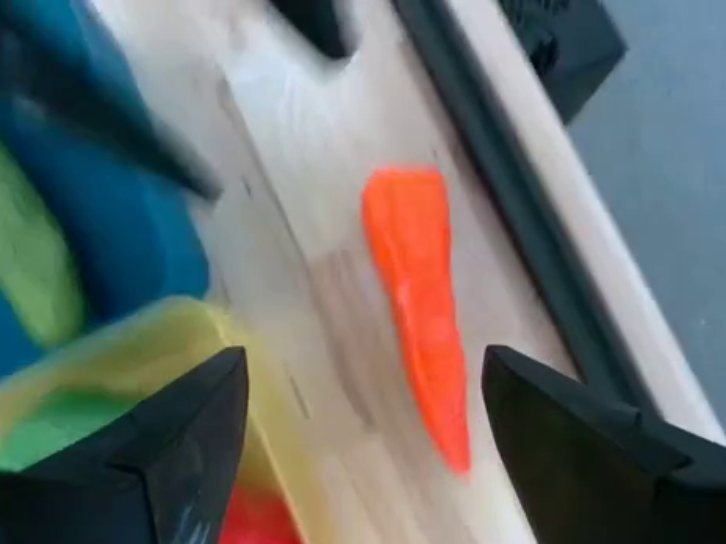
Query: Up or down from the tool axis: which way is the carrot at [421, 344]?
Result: You'd move down.
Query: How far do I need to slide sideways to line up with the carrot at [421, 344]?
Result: Around 0.037 m right.
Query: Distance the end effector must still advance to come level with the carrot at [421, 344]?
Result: Around 0.108 m to go.
